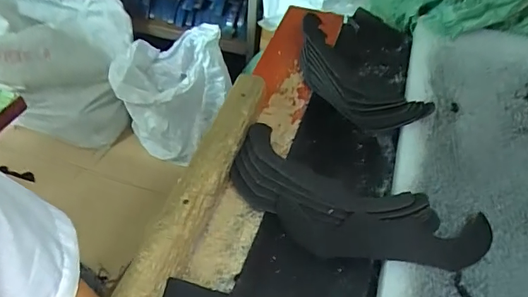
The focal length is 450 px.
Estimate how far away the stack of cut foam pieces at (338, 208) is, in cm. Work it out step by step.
Edge pixels: (233, 161), (478, 261)
True span ≈ 30.5 cm
Span in the image = √((478 - 233)² + (261 - 161)²) = 265 px
Distance = focal length × true span / span in the image = 450 × 30.5 / 265 = 51.8 cm
